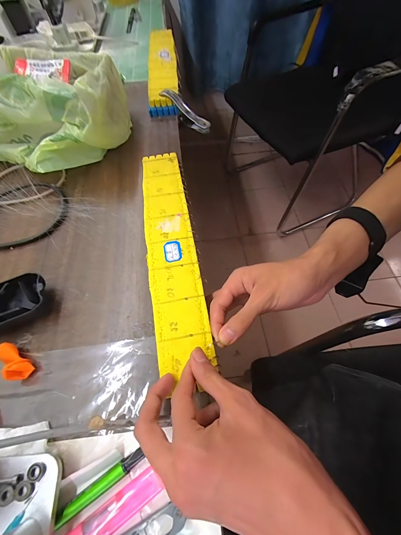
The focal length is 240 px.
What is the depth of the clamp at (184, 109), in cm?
46.2
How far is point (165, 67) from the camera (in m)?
0.52
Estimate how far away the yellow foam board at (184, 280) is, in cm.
30.7
